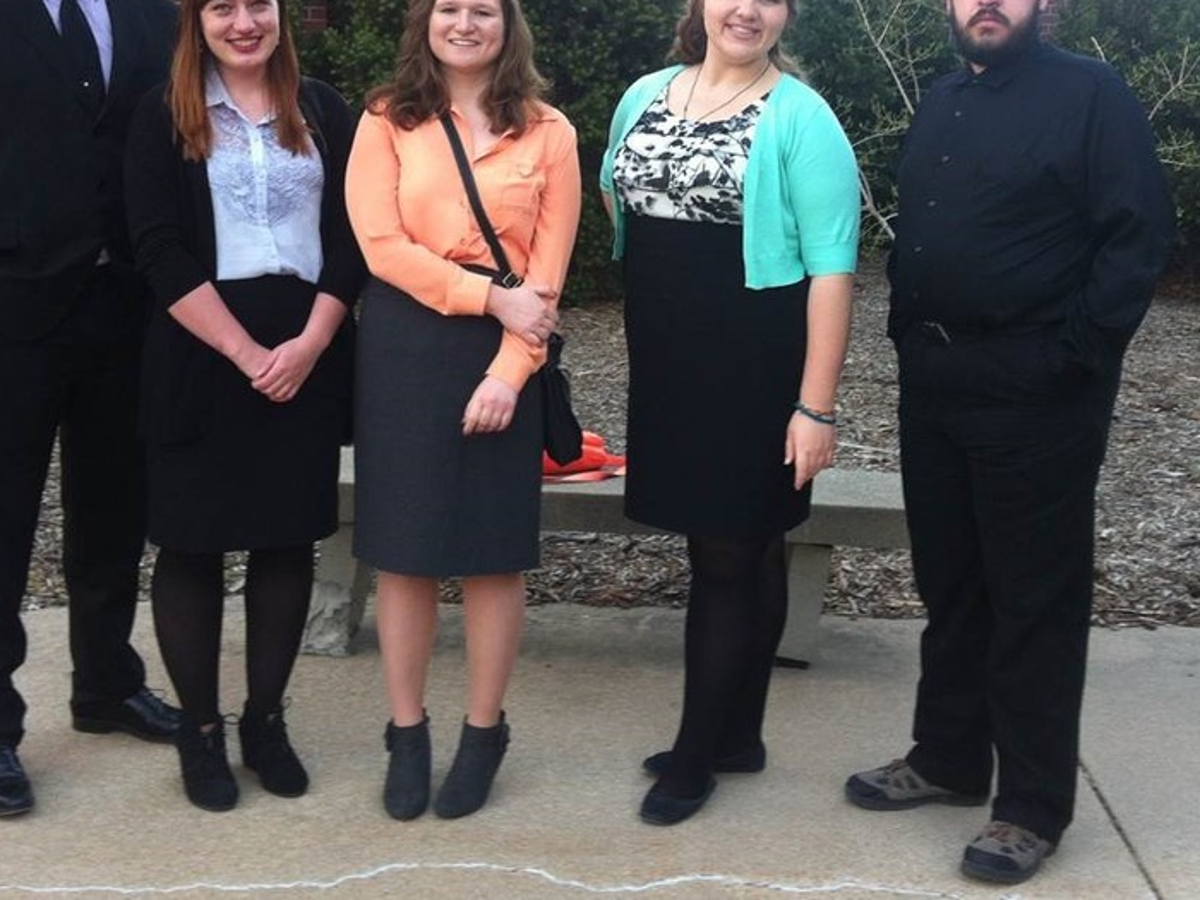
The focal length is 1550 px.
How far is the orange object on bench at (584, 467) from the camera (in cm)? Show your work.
Endpoints: (542, 459), (625, 459)
Physical size: about 24.6 cm
Size in the image = 625 - 542 = 83 px
Distance from the camera = focal length * physical size / size in the image = 1550 * 24.6 / 83 = 459.4 cm
